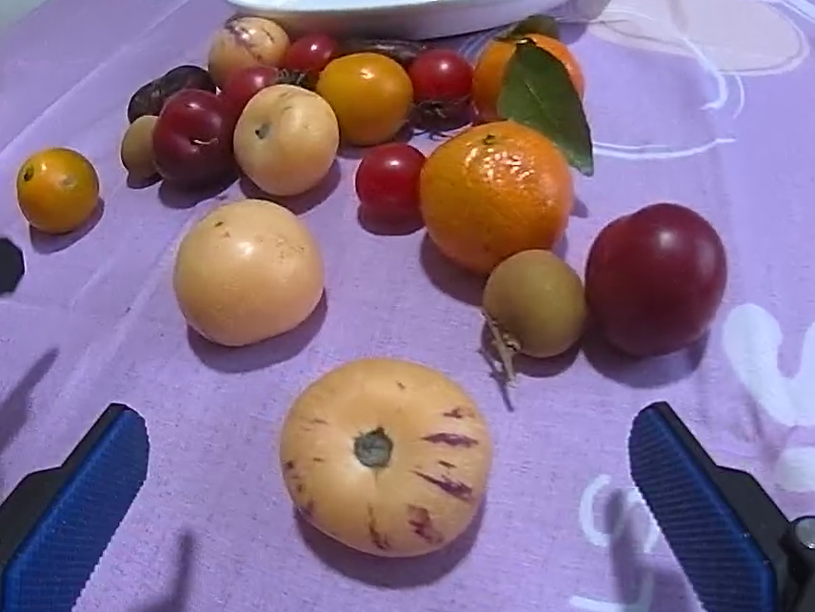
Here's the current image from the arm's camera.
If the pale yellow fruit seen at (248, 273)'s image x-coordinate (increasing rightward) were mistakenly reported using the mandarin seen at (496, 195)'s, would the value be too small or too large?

too large

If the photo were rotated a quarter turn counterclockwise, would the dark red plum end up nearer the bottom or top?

top

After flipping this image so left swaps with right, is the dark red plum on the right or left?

left

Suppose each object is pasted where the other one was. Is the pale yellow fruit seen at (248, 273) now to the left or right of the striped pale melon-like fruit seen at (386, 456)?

right

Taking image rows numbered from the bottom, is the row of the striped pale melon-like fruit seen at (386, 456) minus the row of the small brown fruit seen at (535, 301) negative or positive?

negative

